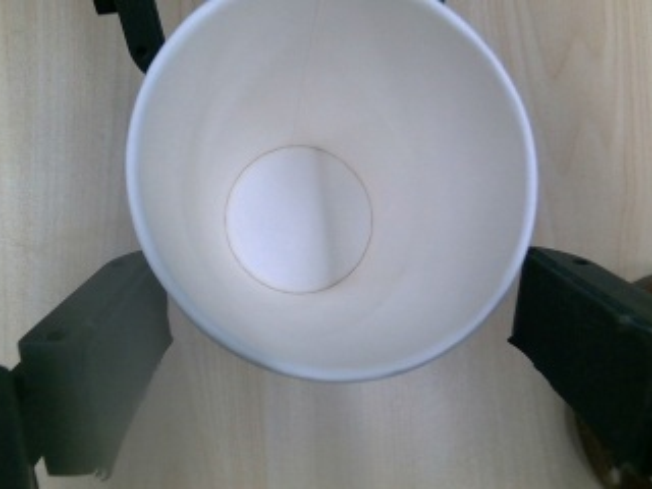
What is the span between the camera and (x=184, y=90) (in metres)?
0.078

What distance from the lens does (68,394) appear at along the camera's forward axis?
0.060m

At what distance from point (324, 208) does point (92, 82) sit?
0.332 feet

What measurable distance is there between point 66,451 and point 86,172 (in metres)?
0.126

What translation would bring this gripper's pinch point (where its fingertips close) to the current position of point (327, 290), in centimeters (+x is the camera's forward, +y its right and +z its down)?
(5.2, -0.2, 0.9)

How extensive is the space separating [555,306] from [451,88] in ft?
0.147

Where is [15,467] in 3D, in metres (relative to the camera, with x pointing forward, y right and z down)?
(0.047, -0.034, 0.025)

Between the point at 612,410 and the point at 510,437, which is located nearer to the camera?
the point at 612,410

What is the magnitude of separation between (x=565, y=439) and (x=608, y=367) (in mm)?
135

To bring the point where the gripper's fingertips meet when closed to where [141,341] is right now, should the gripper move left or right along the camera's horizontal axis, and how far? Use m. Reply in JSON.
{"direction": "left", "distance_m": 0.035}

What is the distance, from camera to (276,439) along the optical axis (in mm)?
166

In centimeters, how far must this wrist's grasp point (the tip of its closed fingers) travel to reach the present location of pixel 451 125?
4.5

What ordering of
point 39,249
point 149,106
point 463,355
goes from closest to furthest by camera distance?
point 149,106 → point 39,249 → point 463,355

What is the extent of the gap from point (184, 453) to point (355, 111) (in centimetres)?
13.6

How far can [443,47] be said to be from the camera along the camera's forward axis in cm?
8.1

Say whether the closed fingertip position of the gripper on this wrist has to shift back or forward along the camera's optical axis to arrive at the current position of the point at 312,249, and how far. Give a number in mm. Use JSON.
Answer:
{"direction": "forward", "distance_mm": 57}

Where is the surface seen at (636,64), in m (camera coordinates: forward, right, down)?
(0.197, 0.133, -0.078)

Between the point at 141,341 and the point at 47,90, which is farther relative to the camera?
the point at 47,90

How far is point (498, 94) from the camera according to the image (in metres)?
0.079

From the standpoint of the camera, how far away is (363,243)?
0.563ft

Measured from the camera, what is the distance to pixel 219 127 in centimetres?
10.0

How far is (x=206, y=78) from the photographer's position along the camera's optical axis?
0.269ft

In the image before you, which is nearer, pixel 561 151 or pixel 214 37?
pixel 214 37

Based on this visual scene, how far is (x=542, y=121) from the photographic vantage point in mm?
189

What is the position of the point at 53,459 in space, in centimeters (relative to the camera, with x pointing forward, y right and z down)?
(6.3, -4.1, 3.2)

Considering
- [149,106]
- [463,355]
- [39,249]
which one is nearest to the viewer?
[149,106]

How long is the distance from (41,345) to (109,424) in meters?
0.018
